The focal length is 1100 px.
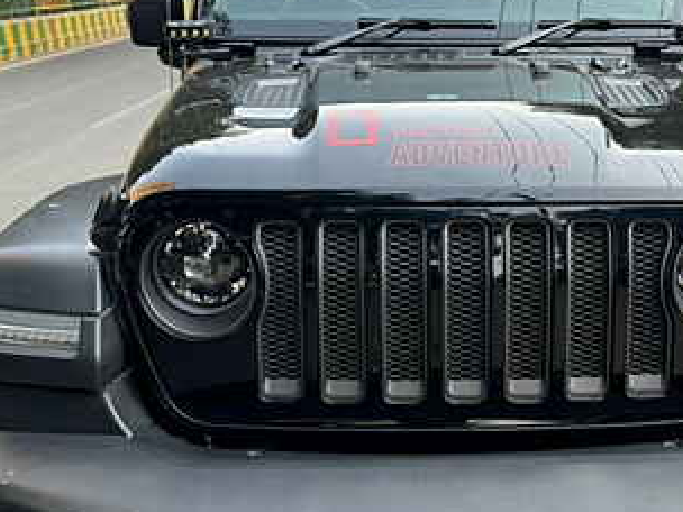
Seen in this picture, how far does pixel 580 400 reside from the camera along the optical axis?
2.29m

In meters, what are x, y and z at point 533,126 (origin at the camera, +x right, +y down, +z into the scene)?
(0.43, -0.29, 2.43)

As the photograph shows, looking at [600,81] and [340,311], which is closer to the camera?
[340,311]

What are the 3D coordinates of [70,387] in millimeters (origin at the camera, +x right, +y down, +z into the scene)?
(-541, 264, 2298)

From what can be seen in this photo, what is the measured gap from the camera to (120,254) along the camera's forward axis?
233 centimetres

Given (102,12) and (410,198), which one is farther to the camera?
(102,12)

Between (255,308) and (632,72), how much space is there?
1.48m

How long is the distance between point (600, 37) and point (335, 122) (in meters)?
1.33

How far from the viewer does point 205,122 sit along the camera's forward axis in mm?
2659

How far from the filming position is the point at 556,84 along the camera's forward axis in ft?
9.46

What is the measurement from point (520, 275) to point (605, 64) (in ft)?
4.21

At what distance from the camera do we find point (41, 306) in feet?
7.72

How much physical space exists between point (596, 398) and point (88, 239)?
115 cm

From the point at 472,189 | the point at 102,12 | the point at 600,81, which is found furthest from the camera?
the point at 102,12

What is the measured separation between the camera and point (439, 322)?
225 cm

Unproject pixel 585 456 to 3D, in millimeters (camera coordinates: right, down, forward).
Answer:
(486, 402, 2165)

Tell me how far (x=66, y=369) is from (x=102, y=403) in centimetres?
10

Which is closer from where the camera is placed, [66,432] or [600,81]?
[66,432]

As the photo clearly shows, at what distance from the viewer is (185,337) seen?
2.34 m

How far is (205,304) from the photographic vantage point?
2.36m

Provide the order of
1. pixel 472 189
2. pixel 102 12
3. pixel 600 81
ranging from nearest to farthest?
pixel 472 189 → pixel 600 81 → pixel 102 12

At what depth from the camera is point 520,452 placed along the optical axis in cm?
226

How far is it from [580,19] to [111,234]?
1827mm
